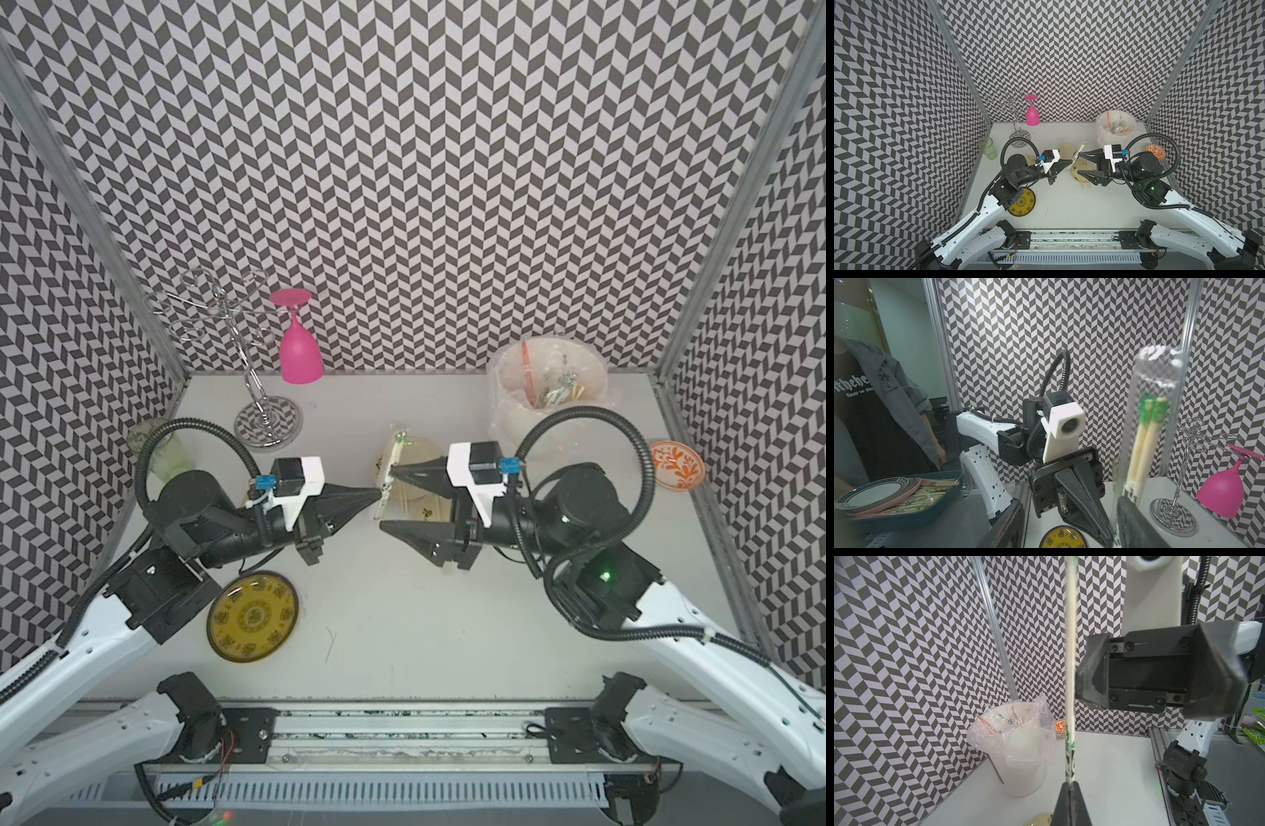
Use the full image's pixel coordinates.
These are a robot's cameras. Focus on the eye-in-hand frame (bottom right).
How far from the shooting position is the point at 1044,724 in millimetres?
453

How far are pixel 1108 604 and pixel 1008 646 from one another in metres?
0.48

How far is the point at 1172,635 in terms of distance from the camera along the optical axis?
0.12m

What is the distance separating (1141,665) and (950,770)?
712 millimetres

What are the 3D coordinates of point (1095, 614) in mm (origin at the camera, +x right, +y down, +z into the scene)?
(124, -310, 572)

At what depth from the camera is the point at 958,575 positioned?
564 mm

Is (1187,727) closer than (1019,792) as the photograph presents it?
Yes

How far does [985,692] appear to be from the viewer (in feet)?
2.33

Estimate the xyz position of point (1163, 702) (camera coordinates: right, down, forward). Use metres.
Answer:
(0.090, 0.001, 0.136)

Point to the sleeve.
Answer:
[1069, 672]

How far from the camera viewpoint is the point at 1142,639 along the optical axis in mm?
131

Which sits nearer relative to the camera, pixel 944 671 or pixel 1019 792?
pixel 1019 792

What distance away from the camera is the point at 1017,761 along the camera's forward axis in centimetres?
38.4

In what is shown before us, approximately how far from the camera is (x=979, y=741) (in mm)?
386

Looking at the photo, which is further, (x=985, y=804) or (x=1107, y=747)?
(x=1107, y=747)

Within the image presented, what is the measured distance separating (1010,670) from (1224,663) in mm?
818

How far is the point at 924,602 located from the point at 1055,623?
43.6 centimetres

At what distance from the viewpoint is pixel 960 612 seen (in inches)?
22.78
